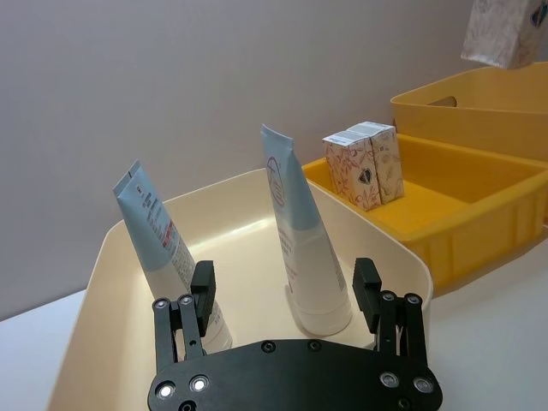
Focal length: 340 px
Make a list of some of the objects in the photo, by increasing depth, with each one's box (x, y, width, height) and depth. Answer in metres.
blue and white tube: [113, 160, 119, 193], 0.241 m
blue and white tube: [261, 126, 91, 210], 0.260 m
cream plastic bin: [48, 170, 384, 241], 0.278 m
small floral box: [323, 131, 58, 80], 0.412 m
yellow plastic bin: [304, 134, 244, 159], 0.413 m
small floral box: [348, 122, 55, 82], 0.419 m
yellow plastic bin: [391, 63, 157, 100], 0.493 m

